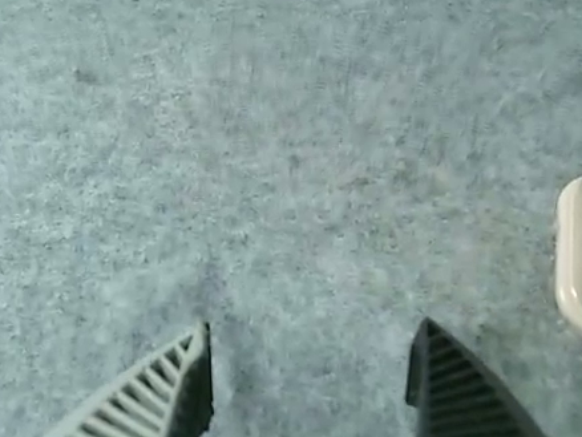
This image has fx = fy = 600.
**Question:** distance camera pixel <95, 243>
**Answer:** 22.4 cm.

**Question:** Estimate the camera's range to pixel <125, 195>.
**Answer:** 23.8 cm.

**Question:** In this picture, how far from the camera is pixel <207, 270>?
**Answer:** 21.5 cm.

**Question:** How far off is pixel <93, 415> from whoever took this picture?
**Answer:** 9.5 cm.

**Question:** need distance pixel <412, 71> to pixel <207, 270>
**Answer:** 13.5 cm.

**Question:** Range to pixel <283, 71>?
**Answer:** 27.9 cm.

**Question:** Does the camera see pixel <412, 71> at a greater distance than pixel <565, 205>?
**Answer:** Yep.

